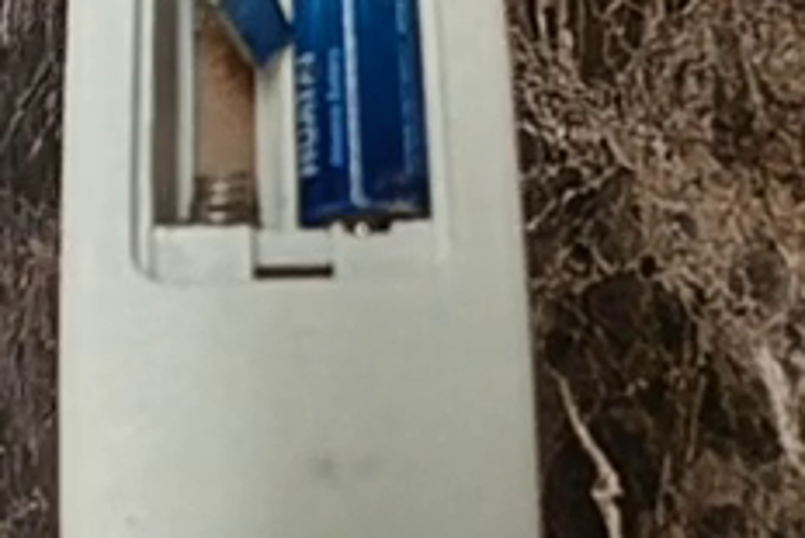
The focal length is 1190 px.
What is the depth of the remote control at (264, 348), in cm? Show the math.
Physical size ≈ 3.5 cm
Edge pixels: (59, 366), (529, 326)
Size in pixels = √((529 - 59)² + (366 - 326)²) = 472 px
Depth = focal length × physical size / size in pixels = 1190 × 3.5 / 472 = 8.8 cm
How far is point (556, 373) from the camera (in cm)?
19.5
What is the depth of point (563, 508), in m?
0.190
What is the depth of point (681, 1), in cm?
18.7
